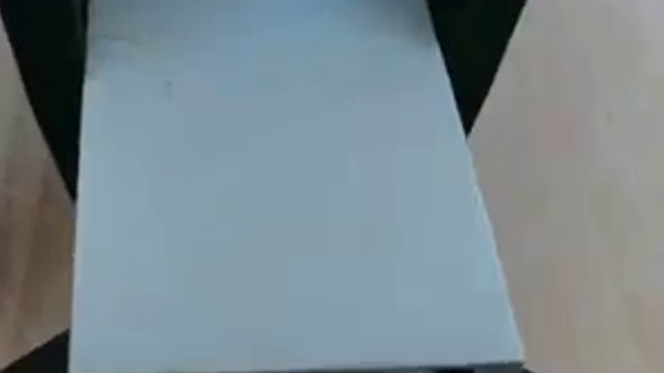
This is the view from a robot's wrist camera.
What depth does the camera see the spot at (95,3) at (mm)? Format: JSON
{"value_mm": 91}

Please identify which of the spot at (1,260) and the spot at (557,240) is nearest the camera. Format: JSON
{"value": "spot at (1,260)"}

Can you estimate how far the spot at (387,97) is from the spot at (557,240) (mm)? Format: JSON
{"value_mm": 61}

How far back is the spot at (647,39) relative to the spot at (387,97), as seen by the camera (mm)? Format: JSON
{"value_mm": 78}

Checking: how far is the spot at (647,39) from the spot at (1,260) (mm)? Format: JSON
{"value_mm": 138}

